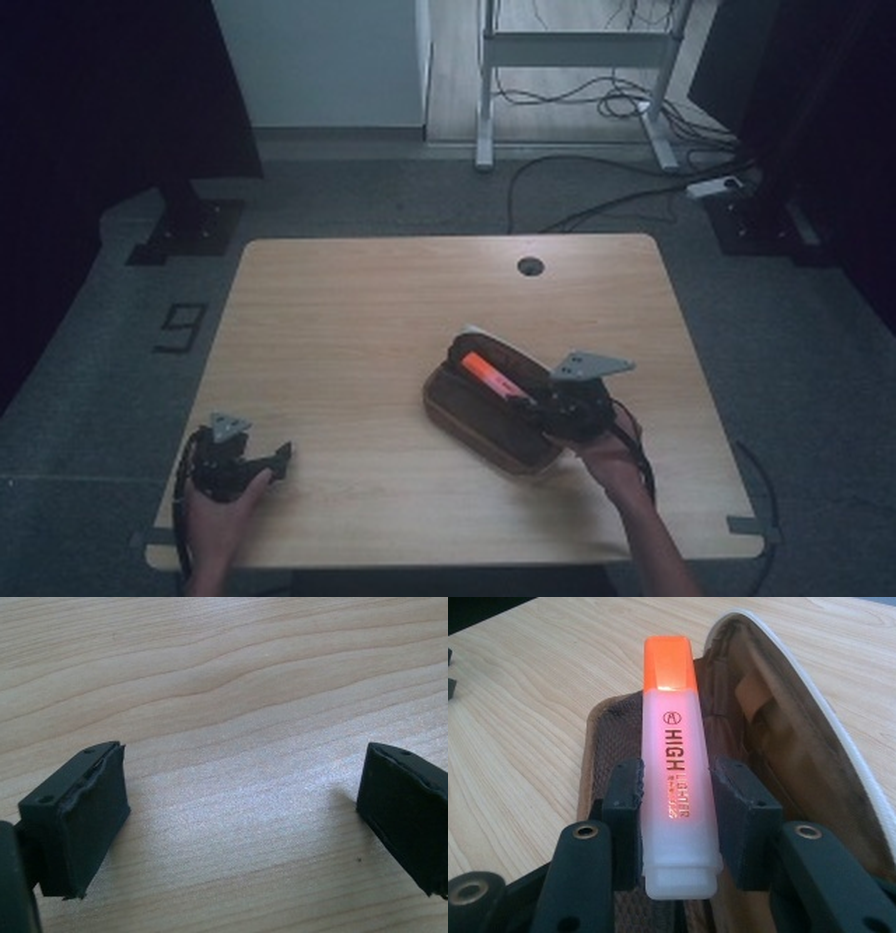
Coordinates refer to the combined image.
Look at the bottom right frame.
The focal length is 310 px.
(1) Tell me the distance between the camera and the orange highlighter at <672, 765>.
Solution: 93 millimeters or so.
(2) Tell me the distance between the camera and point <565, 698>.
Solution: 310 millimeters or so.
(3) Tell me the distance between the camera and point <454, 786>.
Solution: 245 millimeters or so.
(4) Tell me the distance between the camera and point <483, 783>.
Solution: 244 millimeters or so.
(5) Tell me the distance between the camera and point <542, 715>.
Solution: 295 millimeters or so.
(6) Tell me the distance between the camera and point <528, 826>.
Solution: 217 millimeters or so.
(7) Report the depth value at point <453, 649>.
Solution: Looks like 402 millimeters.
(8) how far apart point <453, 649> and the orange highlighter at <672, 765>
Solution: I get 464 millimeters.
